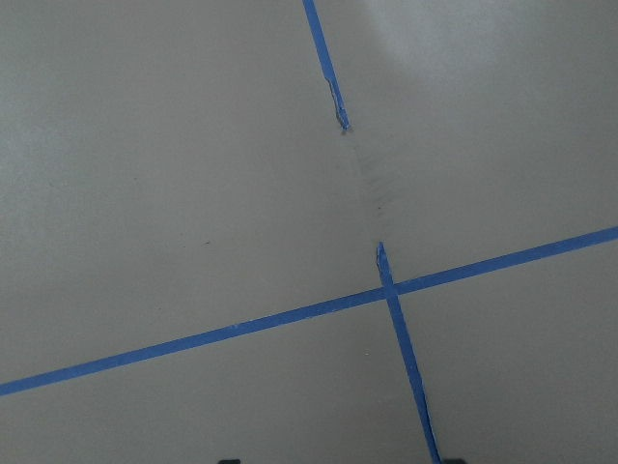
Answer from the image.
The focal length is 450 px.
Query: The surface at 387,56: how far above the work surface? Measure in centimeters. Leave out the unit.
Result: 0.0
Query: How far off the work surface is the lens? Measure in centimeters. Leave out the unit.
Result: 38.6
